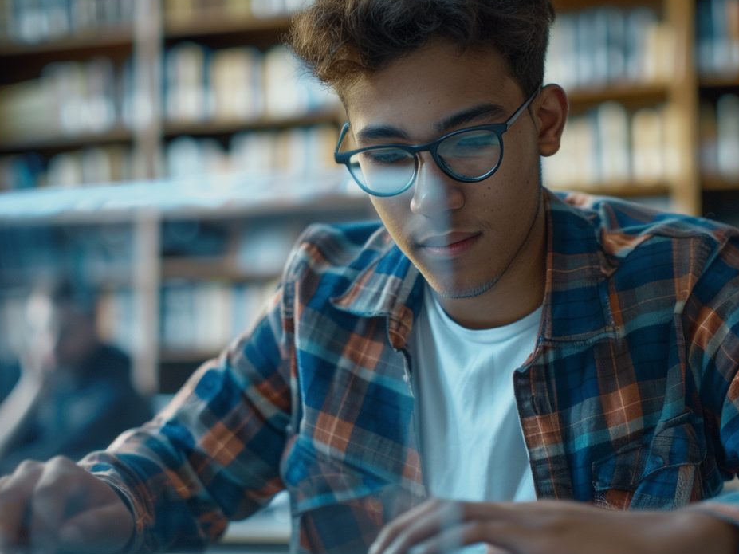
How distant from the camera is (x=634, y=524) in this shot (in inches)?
22.7

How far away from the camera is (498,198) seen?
974 millimetres

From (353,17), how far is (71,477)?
1.92 feet

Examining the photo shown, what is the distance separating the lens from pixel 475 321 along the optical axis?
1117mm

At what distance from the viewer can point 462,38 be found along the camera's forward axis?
3.22ft

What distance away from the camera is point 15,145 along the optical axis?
3676 millimetres

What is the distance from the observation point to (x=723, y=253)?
973 mm

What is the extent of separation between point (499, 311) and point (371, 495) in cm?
37

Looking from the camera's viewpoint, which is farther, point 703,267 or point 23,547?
point 703,267

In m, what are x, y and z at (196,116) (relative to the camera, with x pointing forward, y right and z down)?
(3.40, -0.65, -0.61)

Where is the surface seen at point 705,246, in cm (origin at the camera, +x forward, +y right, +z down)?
(97, 37, -3)

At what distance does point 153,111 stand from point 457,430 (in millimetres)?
2687

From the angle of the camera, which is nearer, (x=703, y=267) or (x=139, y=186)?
(x=139, y=186)

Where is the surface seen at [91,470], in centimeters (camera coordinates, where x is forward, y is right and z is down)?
(84, -26, 18)

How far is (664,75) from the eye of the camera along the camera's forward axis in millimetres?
2870

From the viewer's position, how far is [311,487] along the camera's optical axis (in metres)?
1.06

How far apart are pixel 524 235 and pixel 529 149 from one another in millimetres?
101

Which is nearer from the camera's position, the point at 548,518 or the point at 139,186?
the point at 548,518

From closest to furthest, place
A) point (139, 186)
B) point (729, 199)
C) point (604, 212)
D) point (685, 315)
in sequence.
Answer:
point (139, 186) < point (685, 315) < point (604, 212) < point (729, 199)

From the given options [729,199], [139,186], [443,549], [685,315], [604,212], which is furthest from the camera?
[729,199]

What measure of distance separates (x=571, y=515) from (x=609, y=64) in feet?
8.55

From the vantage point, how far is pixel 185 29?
3.42 m

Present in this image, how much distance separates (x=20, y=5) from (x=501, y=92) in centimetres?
320
